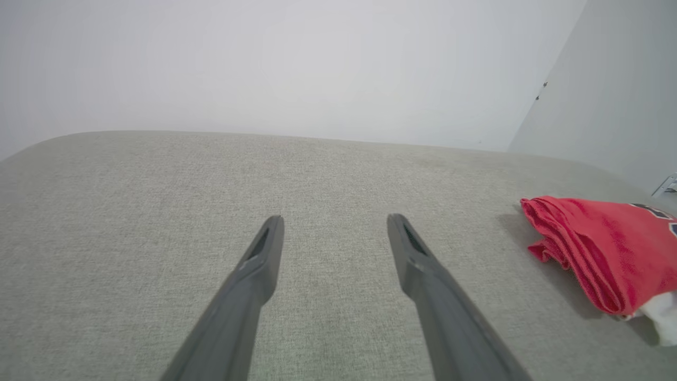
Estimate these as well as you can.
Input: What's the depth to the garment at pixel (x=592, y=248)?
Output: Around 0.222 metres.
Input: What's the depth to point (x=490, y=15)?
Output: Around 0.548 metres.
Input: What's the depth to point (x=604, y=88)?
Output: Around 0.586 metres.
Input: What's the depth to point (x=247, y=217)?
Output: Around 0.247 metres.
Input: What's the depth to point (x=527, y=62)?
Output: Around 0.631 metres.
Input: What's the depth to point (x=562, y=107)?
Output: Around 0.661 metres.
